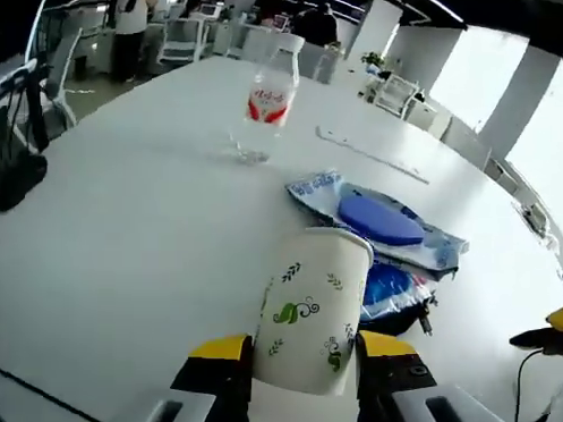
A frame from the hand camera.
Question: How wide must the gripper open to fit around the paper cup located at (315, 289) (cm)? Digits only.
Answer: 4.8

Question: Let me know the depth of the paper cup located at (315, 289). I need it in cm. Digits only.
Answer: 10.7

